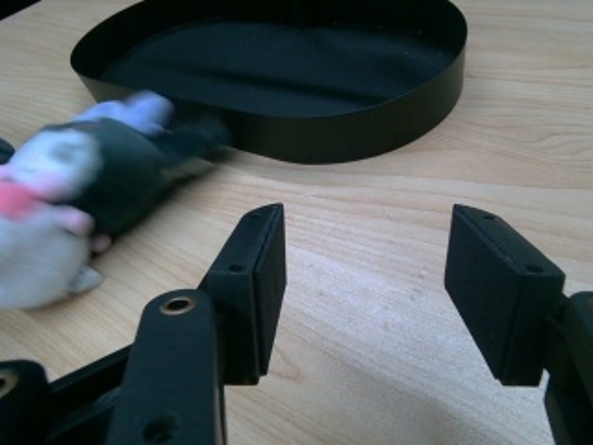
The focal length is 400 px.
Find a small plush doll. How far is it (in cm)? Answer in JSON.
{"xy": [88, 177], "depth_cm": 17.3}
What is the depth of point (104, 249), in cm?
19.6
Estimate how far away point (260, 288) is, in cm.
7.4
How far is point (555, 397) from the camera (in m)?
0.069
